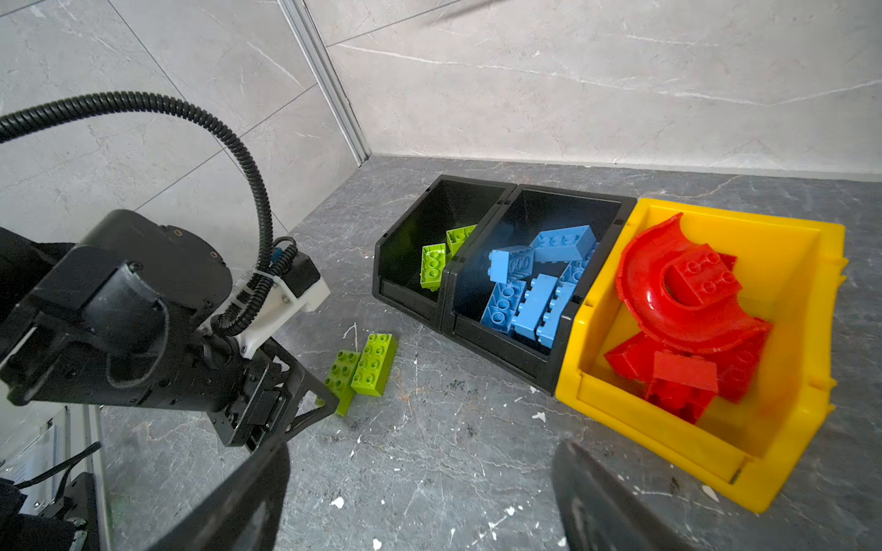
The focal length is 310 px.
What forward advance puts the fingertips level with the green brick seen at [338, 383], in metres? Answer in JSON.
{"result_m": 0.195}
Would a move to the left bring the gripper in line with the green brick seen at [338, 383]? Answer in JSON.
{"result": true}
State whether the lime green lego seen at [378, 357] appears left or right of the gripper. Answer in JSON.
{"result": "left"}
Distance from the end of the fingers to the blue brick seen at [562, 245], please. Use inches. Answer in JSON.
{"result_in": 11.4}
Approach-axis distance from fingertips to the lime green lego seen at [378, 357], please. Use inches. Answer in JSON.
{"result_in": 8.3}
